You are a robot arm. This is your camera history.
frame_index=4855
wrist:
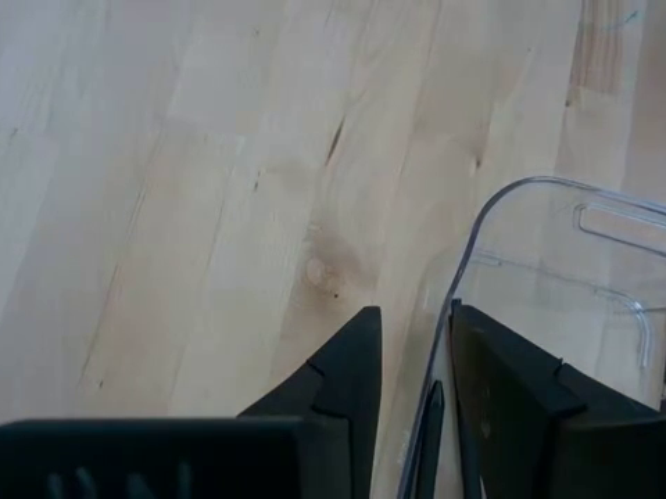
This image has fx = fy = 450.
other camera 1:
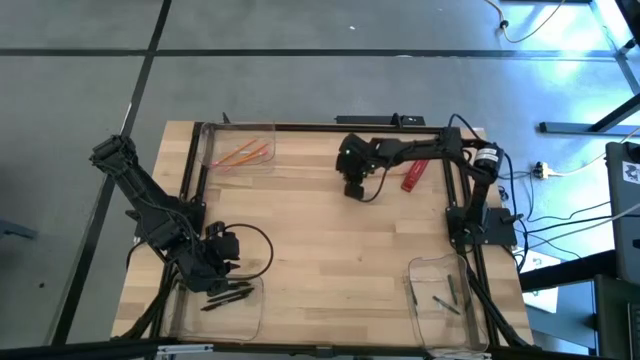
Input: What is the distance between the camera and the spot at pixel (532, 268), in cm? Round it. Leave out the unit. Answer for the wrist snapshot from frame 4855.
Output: 27
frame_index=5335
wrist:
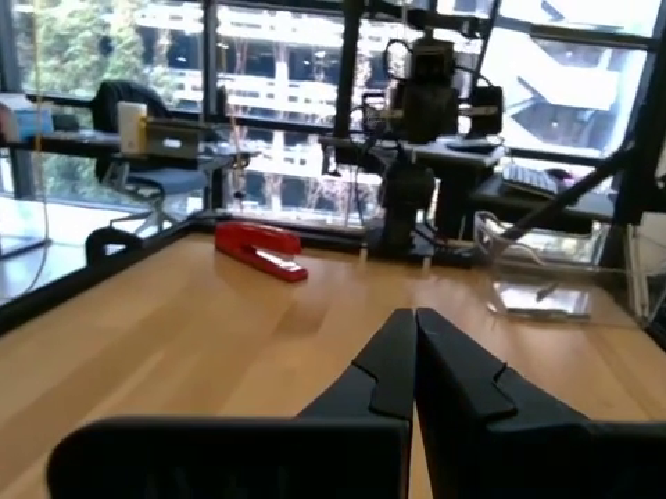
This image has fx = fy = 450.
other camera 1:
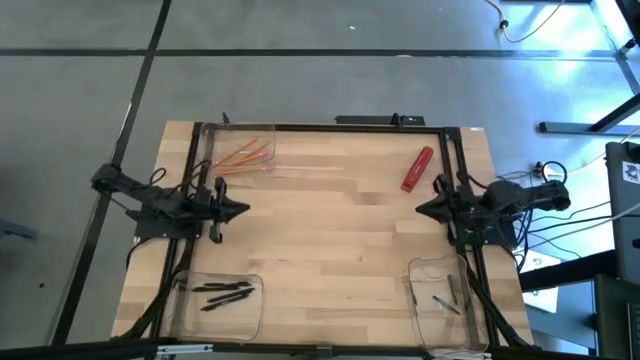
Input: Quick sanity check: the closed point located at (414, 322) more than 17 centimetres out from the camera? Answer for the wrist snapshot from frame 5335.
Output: No
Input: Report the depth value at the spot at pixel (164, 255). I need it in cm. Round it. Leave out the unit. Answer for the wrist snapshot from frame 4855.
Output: 26
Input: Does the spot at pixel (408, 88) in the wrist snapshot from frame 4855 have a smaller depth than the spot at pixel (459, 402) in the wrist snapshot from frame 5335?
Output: No
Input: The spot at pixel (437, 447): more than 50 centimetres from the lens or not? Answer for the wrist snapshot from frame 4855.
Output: No
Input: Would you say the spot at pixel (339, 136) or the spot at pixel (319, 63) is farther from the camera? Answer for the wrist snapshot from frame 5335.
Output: spot at pixel (319, 63)
